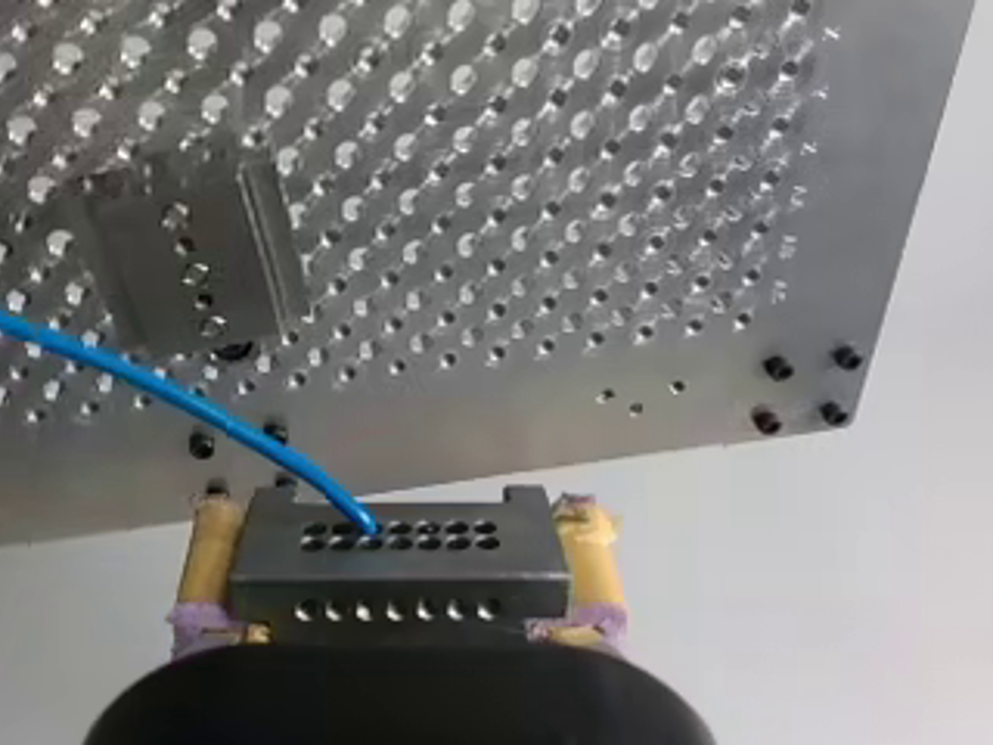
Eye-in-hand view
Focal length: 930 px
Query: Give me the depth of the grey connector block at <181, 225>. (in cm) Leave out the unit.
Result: 19.7
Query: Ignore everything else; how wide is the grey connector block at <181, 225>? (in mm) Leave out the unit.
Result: 43
